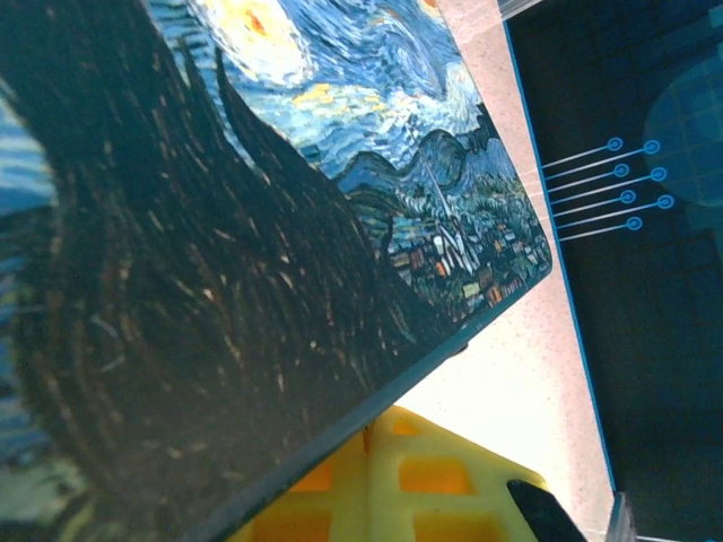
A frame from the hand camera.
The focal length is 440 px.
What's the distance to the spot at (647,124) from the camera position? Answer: 57.4 centimeters
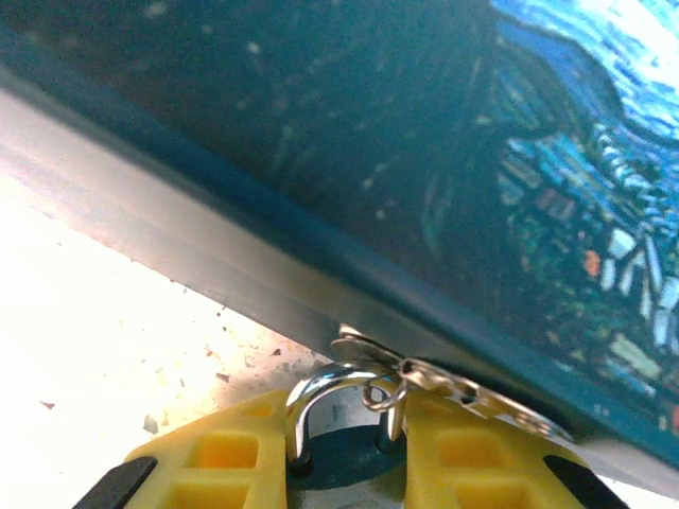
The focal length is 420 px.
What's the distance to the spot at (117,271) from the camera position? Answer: 9.2 centimeters
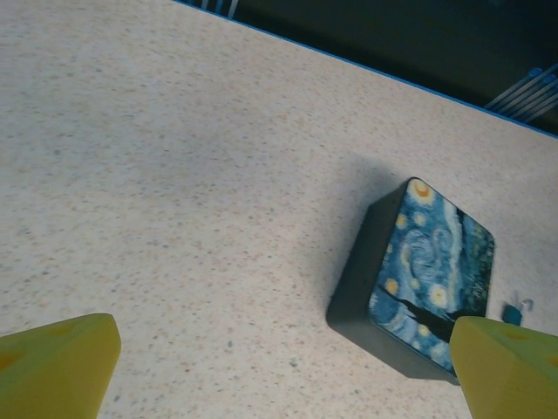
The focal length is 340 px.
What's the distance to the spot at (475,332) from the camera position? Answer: 8.2 centimeters
